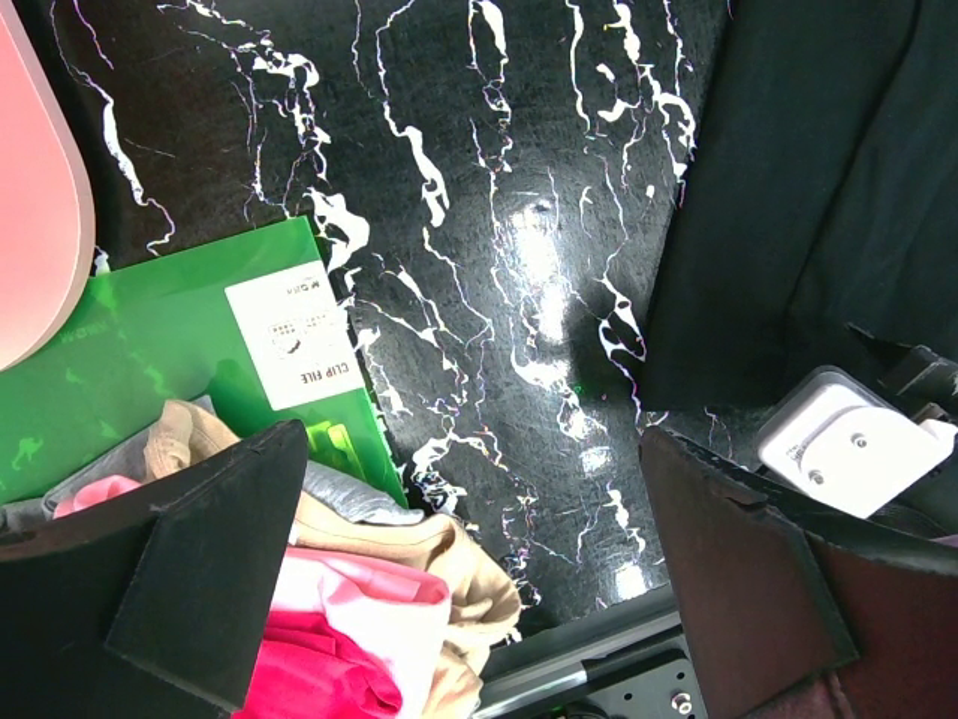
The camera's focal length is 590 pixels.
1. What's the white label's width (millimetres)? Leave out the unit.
55
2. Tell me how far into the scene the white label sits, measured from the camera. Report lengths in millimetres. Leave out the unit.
306
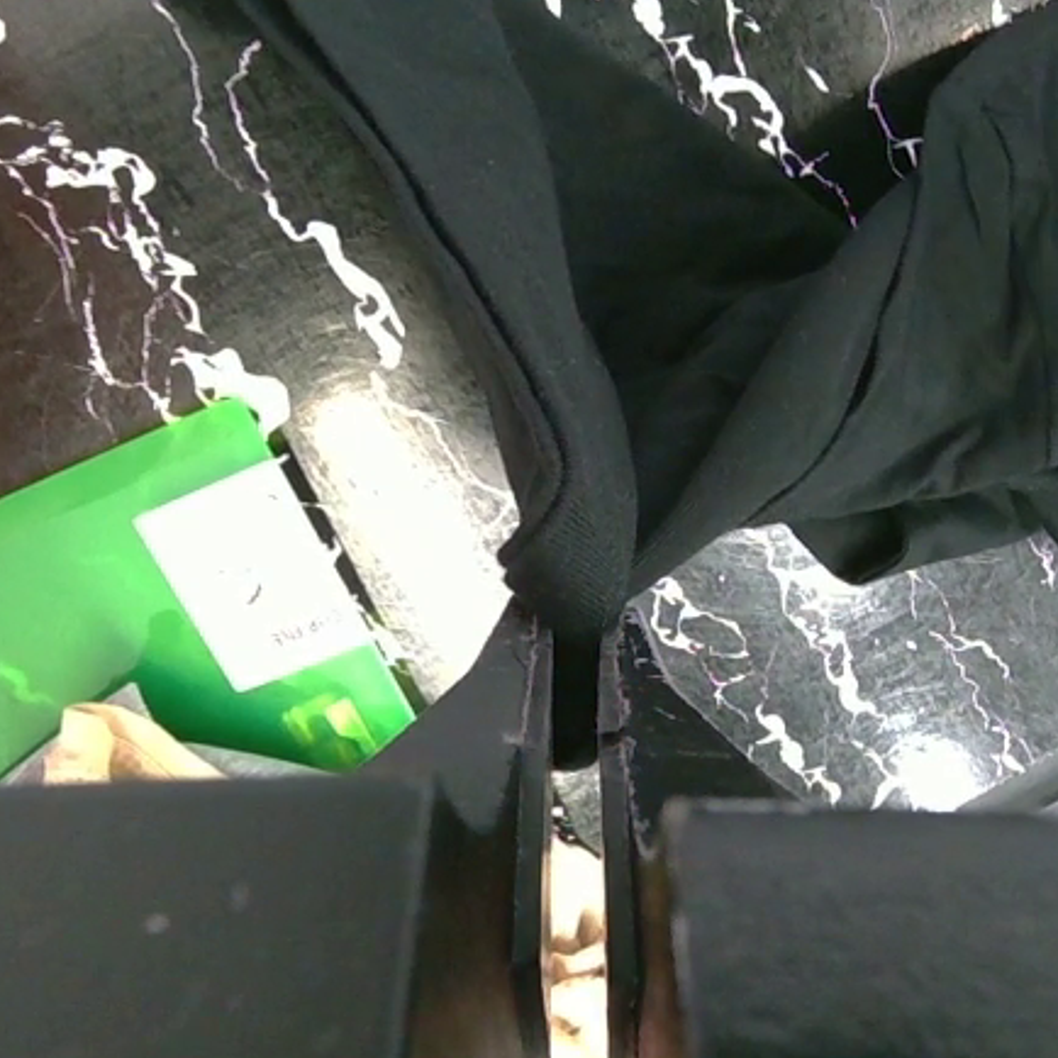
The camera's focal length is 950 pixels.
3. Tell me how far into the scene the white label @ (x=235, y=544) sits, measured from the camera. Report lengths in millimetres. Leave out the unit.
318
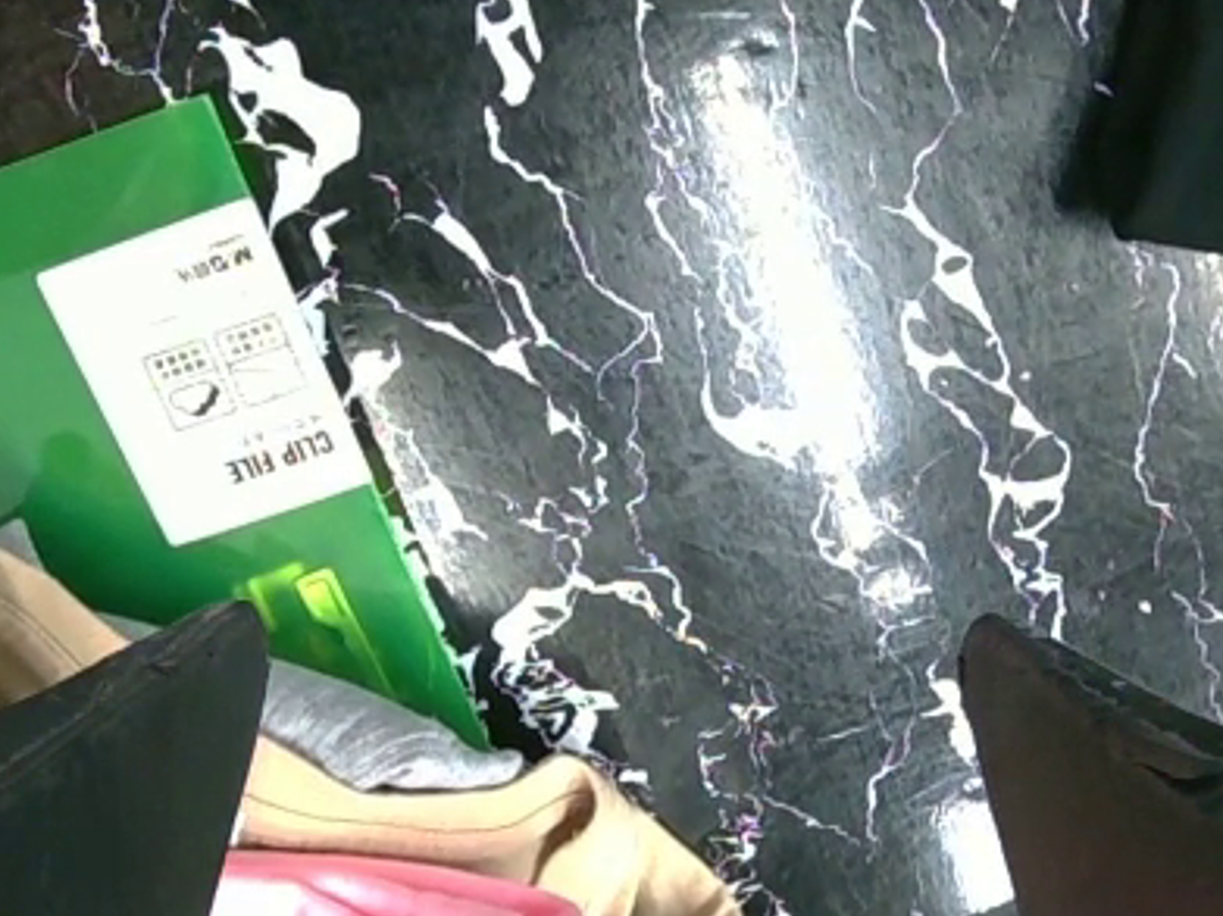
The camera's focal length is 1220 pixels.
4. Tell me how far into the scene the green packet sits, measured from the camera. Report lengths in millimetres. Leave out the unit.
278
